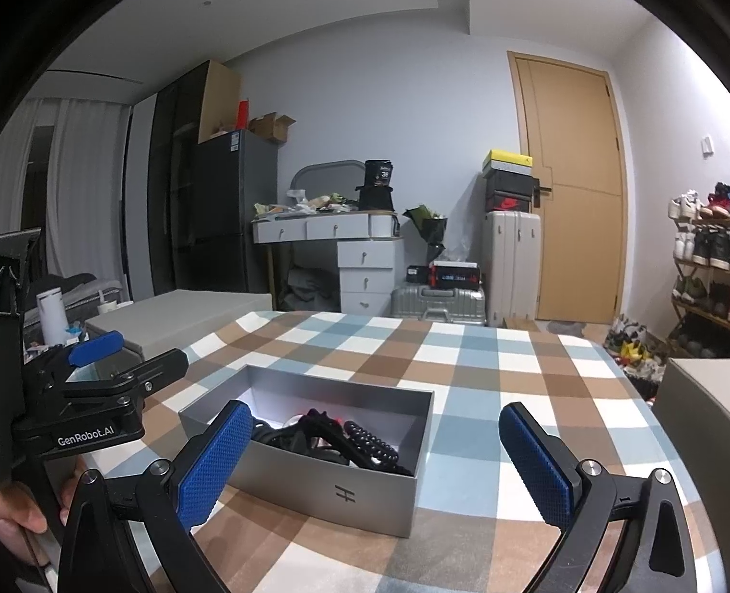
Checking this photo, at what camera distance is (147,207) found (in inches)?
86.52

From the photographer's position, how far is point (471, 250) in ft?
6.444

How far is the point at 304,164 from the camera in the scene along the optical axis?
2158mm

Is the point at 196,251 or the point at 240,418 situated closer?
the point at 240,418

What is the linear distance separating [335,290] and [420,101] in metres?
1.540

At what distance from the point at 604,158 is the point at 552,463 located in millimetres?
2512

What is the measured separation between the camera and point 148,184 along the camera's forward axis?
2.148 metres

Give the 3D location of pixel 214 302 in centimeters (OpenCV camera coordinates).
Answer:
(-34.9, 1.0, 62.2)

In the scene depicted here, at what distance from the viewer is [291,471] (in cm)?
15.3

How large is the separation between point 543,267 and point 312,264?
1.730m

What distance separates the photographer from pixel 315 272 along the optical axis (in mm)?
2094

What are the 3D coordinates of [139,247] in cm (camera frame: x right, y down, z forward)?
(-224.9, -53.0, 229.9)

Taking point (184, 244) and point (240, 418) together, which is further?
point (184, 244)

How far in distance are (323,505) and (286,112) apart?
2.664m

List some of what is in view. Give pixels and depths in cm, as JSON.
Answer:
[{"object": "open grey box", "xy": [331, 484], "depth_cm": 14.5}]

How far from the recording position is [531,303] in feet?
4.772

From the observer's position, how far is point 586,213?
5.426ft

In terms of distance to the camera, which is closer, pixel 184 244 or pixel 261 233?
pixel 261 233
